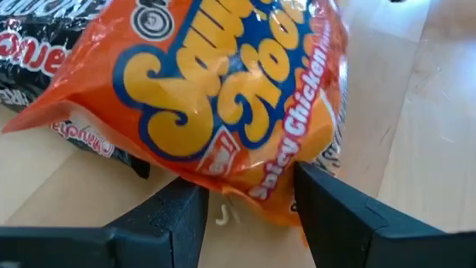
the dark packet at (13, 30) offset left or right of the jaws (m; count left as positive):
0.112
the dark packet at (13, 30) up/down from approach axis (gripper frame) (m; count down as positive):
-0.052
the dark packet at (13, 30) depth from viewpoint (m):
0.132
